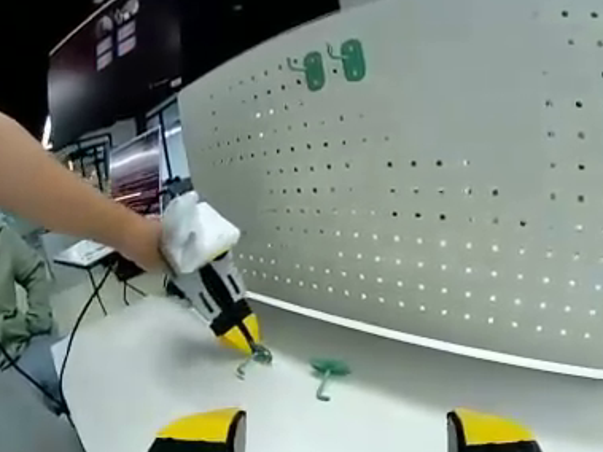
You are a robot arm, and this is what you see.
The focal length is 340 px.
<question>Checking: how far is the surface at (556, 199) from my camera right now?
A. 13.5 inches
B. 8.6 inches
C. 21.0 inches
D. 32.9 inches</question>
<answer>B</answer>
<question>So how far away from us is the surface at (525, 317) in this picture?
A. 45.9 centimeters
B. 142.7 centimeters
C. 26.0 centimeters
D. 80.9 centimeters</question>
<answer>C</answer>
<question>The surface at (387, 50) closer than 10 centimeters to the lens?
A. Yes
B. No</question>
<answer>B</answer>
